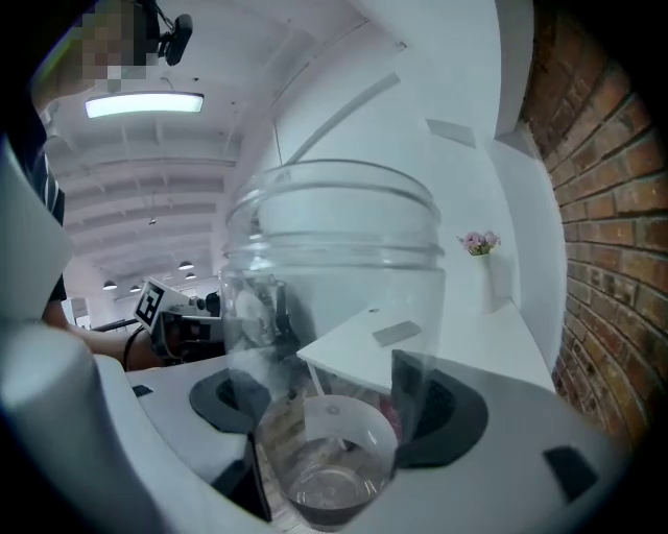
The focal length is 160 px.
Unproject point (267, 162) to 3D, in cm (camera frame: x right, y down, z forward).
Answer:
(-77.8, -124.5, 156.3)

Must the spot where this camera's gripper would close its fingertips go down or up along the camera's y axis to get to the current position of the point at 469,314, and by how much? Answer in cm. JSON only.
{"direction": "down", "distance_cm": 14.3}

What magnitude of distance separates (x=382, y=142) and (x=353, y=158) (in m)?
0.221

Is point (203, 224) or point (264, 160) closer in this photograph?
point (264, 160)

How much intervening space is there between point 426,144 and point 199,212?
5039 mm

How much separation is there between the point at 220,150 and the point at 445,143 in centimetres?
291.9

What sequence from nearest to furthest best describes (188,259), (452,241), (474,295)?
(474,295)
(452,241)
(188,259)

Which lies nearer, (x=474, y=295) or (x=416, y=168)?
(x=474, y=295)

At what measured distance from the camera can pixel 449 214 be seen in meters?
0.632

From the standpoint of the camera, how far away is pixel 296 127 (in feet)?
3.676

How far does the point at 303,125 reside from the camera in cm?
106.4

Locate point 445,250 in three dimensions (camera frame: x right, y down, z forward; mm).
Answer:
(548, -85, 682)

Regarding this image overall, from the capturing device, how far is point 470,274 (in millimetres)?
610

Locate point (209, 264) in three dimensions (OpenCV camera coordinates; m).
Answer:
(-4.605, -0.136, 4.922)

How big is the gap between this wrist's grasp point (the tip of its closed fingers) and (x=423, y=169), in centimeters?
91.1

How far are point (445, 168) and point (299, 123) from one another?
4.185 ft

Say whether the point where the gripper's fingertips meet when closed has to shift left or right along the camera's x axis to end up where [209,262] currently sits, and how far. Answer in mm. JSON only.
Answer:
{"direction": "left", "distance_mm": 4609}

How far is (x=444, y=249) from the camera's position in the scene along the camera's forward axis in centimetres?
68.4

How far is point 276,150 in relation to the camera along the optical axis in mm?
1374

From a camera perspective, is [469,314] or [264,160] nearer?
[469,314]

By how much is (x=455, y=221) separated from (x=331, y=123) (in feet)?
3.558

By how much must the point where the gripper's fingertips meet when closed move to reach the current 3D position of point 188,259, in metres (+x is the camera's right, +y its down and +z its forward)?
(-5.269, -0.376, 4.389)

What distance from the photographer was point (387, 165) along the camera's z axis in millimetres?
779

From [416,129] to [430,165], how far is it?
8.77 inches

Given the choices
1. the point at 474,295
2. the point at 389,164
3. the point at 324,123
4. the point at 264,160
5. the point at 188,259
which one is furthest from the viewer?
the point at 188,259

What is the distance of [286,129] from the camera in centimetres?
122.2

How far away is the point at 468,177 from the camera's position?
52.7cm
